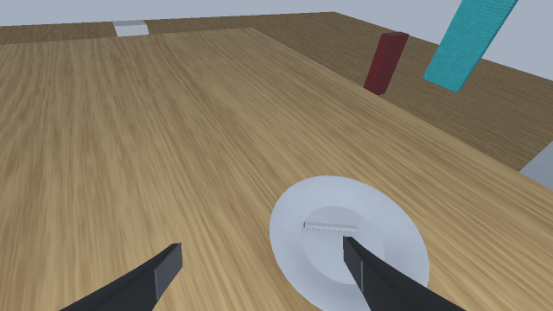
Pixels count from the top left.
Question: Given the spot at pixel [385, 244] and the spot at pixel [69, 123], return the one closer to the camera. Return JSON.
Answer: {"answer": "spot at pixel [385, 244]"}

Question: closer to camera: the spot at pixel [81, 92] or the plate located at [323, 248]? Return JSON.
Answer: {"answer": "plate located at [323, 248]"}

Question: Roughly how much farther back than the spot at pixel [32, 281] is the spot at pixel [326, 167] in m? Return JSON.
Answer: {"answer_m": 0.141}

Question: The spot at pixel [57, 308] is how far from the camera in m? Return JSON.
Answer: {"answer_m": 0.193}

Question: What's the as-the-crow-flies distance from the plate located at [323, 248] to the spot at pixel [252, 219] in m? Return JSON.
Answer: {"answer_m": 0.084}

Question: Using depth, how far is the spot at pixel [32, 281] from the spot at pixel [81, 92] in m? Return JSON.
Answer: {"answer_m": 0.375}

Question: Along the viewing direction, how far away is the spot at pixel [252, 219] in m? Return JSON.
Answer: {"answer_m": 0.270}

